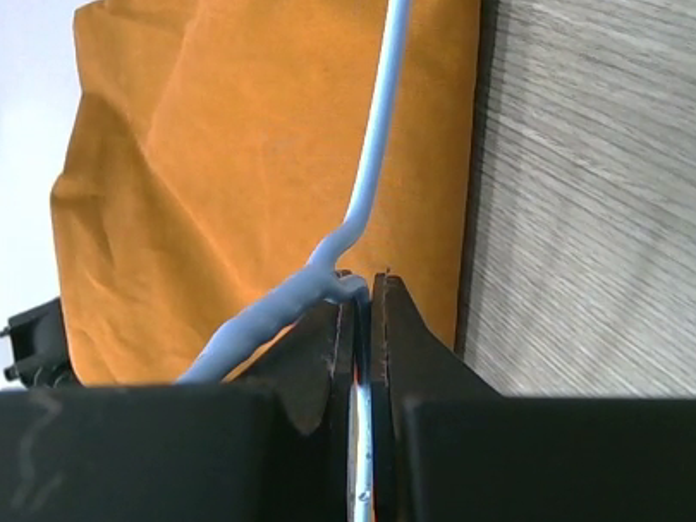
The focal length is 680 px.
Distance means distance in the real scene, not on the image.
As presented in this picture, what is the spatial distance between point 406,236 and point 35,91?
68.4 cm

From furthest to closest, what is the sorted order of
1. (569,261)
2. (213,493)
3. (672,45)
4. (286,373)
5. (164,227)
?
(164,227) > (569,261) > (672,45) > (286,373) > (213,493)

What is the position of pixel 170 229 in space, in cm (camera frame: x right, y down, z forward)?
(-9.0, -1.7, 34.8)

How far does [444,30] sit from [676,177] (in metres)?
0.08

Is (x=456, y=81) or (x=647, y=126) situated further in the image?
(x=456, y=81)

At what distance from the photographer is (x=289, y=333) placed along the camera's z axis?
106mm

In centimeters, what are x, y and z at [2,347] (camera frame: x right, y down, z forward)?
(-28.2, 7.0, 56.7)

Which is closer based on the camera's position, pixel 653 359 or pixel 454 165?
pixel 653 359

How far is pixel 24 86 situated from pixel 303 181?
632mm

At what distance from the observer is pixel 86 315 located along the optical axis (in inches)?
15.07

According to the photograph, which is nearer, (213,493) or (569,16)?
(213,493)

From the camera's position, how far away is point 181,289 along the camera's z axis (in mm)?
335

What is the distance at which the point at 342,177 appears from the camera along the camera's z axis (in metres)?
0.23

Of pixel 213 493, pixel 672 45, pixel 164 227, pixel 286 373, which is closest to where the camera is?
pixel 213 493

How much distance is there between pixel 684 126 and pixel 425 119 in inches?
3.08

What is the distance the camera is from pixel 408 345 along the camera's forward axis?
10.0cm

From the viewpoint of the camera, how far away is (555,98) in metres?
0.18

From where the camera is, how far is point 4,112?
0.76 m

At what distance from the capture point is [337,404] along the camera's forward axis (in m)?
0.08

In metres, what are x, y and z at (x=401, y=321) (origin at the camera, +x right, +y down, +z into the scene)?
(0.009, 0.010, 0.110)

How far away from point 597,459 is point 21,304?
96.1 centimetres

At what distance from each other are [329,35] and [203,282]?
0.483 feet

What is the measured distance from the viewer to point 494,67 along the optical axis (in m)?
0.20
